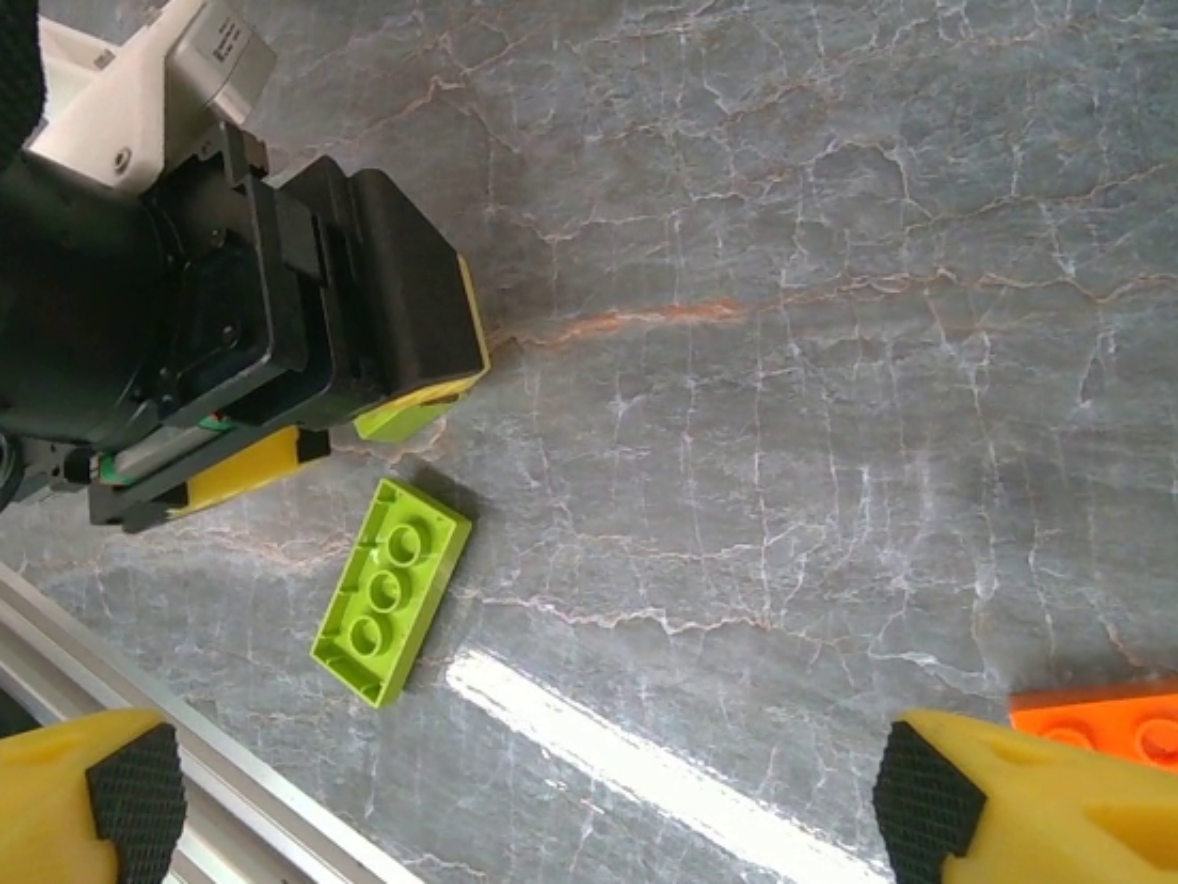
The actual length of the green oblong lego at <393, 586> is close to 6.6 cm.
The orange lego at <1125, 720> lies at roughly 15.9 cm from the camera.
From the lens, the aluminium rail at <48, 635> is about 35.9 cm away.
The actual distance between the green oblong lego at <393, 586> and the orange lego at <1125, 720> is close to 18.7 cm.
